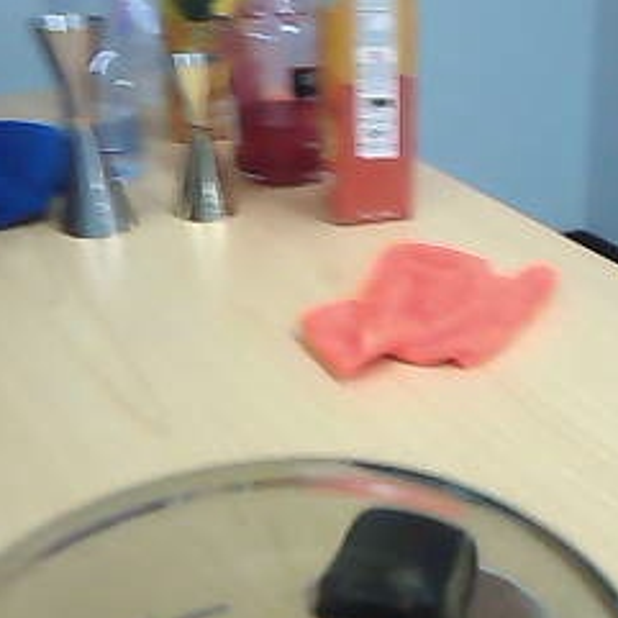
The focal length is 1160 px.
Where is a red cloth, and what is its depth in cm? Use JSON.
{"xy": [429, 309], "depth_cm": 76.3}
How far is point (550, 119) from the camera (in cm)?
257.2
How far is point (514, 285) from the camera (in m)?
0.788
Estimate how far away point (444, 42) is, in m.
2.339
